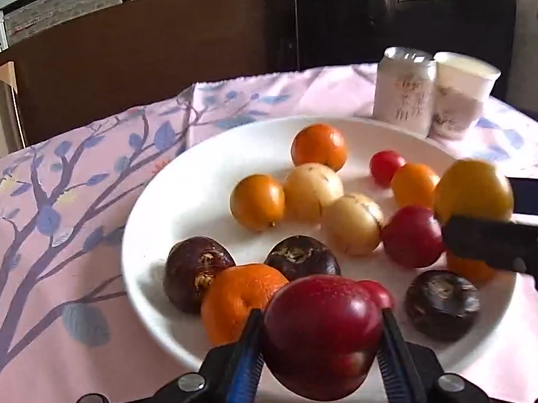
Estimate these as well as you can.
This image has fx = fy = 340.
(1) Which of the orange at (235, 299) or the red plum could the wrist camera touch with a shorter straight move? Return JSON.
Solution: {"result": "the red plum"}
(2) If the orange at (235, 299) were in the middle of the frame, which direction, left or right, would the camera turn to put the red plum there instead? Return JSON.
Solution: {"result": "right"}
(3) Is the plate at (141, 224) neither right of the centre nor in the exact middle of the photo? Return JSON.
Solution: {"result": "yes"}
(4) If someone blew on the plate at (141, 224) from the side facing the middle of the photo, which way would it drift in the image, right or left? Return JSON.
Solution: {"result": "left"}
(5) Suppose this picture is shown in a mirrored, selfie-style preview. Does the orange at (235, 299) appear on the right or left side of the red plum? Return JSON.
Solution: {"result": "right"}
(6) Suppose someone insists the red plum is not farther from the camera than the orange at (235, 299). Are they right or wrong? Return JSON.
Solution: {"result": "right"}
